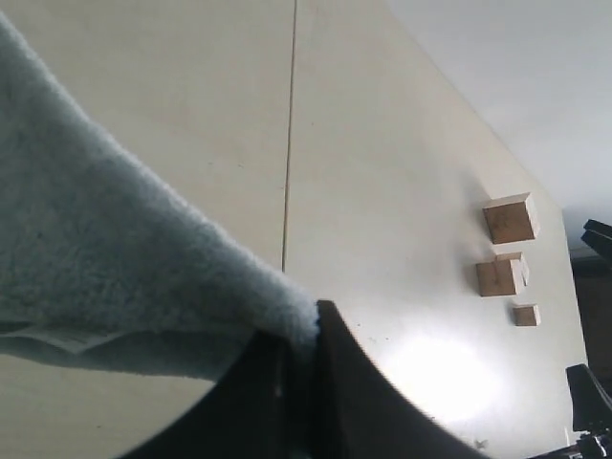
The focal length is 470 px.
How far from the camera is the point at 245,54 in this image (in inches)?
18.72

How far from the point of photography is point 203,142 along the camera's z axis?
40.8 cm

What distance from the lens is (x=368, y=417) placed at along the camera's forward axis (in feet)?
0.229

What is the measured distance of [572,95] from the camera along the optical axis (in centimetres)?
98.1

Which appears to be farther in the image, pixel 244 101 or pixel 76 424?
pixel 244 101

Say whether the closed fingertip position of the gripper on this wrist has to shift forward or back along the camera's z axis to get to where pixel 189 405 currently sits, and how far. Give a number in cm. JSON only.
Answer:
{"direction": "forward", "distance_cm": 22.3}

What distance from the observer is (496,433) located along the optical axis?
0.771 m

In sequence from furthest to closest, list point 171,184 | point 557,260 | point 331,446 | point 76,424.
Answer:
point 557,260
point 171,184
point 76,424
point 331,446

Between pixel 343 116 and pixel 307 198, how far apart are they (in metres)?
0.150

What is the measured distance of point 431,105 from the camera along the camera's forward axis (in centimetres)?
85.1

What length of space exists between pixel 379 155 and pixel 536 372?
0.664 m

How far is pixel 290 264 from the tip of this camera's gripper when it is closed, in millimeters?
346

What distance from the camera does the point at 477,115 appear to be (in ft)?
3.454

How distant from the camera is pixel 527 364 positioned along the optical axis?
96.1 centimetres

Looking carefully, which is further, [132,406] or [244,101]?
[244,101]

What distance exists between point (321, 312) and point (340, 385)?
0.101ft

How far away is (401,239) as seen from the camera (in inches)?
25.81

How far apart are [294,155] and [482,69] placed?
1.907 feet

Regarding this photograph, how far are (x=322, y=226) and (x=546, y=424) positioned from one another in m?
0.788

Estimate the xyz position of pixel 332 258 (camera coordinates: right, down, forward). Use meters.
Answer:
(0.031, 0.055, 0.521)

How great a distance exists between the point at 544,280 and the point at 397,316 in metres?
0.775

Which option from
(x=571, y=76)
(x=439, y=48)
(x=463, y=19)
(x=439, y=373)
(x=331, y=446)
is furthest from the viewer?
(x=571, y=76)

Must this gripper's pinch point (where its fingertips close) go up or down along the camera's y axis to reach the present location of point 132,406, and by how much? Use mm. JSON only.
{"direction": "down", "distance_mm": 98}

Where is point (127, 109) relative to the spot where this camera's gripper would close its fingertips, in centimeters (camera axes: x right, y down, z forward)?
(-13.2, -10.7, 23.6)

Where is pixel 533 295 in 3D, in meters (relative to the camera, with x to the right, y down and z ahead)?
(0.530, 0.201, 1.099)

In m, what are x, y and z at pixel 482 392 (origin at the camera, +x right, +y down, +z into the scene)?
(0.286, 0.294, 0.763)

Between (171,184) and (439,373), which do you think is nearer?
(171,184)
